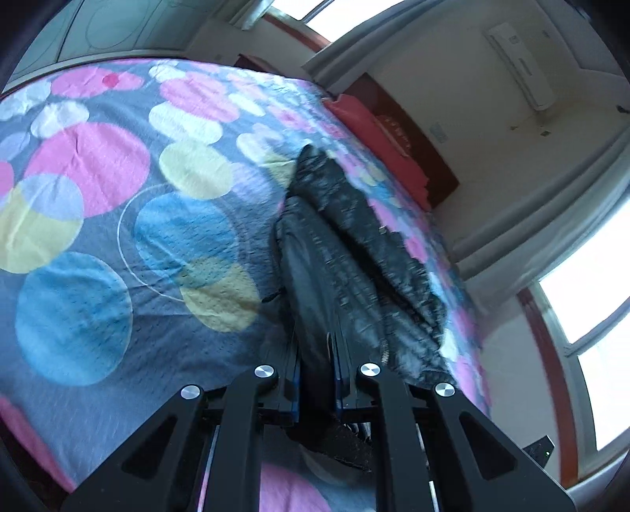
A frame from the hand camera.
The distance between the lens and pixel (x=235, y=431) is 0.048 m.
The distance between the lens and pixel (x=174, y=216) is 0.212 m.
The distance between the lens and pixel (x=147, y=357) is 0.133 m.
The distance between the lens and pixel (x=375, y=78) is 1.412 m.
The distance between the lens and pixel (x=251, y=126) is 0.421 m.
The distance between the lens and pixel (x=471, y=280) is 0.953 m.
